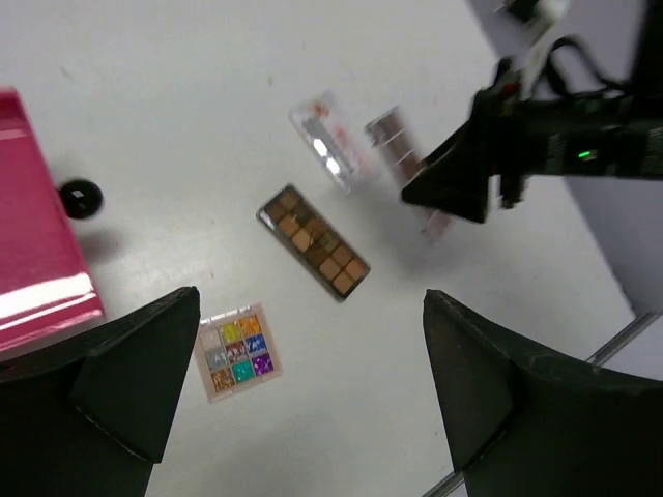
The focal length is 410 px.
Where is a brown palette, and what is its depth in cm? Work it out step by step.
Location: (313, 242)
Endpoints: (271, 198), (356, 286)
Size in the image = sqrt((356 - 271)^2 + (286 - 198)^2) = 122 px
Real size: about 13.0 cm
Depth = focal length * real size / size in the image = 410 * 13.0 / 122 = 43.7 cm
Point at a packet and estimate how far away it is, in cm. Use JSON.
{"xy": [332, 141], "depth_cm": 48.0}
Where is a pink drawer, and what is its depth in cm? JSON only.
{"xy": [36, 239], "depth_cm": 28.4}
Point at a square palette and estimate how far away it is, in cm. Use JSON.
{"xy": [236, 352], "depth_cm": 37.7}
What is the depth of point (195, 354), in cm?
36.7
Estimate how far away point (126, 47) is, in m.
0.417
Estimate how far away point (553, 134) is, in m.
0.283
